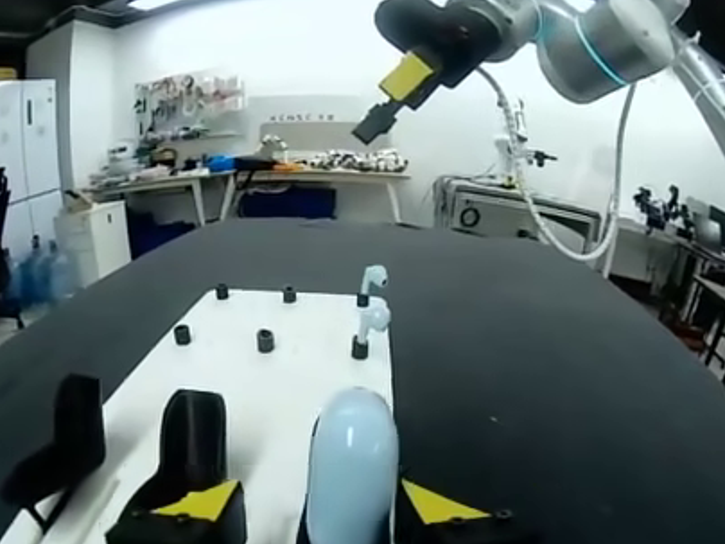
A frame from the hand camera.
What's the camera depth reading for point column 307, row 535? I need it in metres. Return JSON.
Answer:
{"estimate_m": 0.09}
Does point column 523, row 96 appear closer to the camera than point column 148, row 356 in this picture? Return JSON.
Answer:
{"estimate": false}
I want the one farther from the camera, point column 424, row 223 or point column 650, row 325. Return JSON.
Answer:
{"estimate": "point column 424, row 223"}
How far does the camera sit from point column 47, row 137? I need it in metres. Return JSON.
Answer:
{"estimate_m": 2.34}
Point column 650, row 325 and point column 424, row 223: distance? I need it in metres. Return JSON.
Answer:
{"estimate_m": 2.79}
